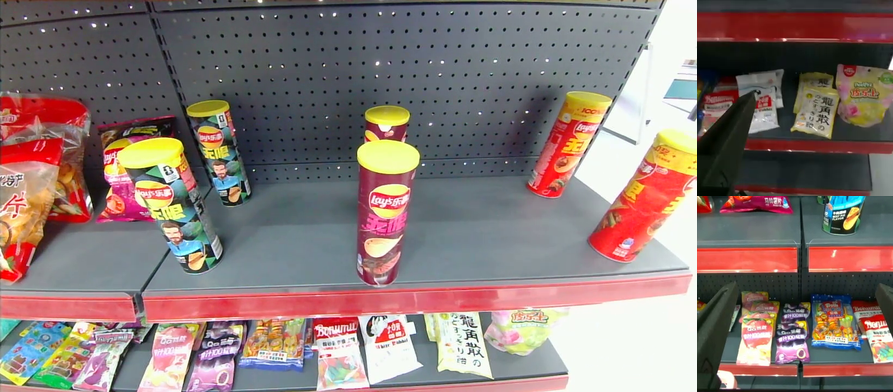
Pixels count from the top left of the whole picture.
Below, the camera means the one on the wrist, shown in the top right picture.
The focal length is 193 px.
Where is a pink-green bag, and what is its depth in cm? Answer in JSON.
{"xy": [866, 95], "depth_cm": 56.1}
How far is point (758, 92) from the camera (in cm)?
67.2
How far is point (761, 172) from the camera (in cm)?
97.3
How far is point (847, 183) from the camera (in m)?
0.948
